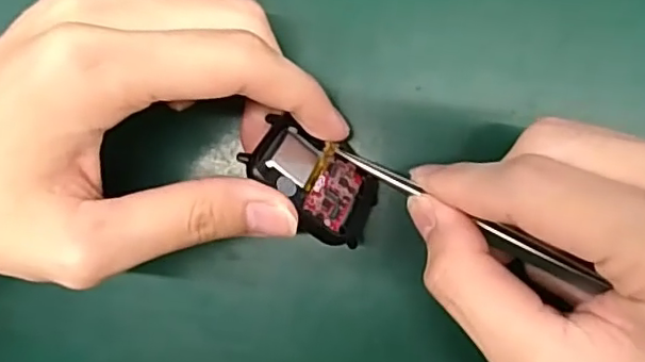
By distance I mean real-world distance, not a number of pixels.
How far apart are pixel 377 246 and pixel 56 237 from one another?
0.11 meters

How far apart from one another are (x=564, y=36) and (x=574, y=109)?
26 millimetres

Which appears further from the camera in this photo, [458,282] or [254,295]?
[254,295]

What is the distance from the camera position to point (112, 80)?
0.17 meters

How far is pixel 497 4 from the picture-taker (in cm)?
23.1

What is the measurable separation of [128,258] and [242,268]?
5.7cm

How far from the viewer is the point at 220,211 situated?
0.653 feet

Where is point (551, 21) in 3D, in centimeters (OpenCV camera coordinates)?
(8.2, -5.7, 22.8)

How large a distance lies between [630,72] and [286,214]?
0.13 metres

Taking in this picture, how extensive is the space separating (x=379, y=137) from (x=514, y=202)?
0.233ft

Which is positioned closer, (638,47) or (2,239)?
(2,239)

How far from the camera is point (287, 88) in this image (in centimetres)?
20.1

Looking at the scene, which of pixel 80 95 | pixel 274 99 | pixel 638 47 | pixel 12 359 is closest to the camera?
pixel 80 95

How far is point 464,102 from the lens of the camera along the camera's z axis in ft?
0.77

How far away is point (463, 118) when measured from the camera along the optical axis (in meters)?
0.23

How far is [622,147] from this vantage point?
174mm

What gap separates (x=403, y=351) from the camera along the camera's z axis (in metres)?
0.23

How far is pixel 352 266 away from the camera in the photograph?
9.31 inches

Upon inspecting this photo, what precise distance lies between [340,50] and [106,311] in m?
0.13

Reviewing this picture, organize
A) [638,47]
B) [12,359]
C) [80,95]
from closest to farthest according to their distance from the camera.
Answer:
[80,95]
[638,47]
[12,359]

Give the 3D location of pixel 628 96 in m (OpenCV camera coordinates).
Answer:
(0.107, -0.030, 0.224)

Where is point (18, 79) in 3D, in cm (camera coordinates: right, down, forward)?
(-8.3, -2.8, 17.5)
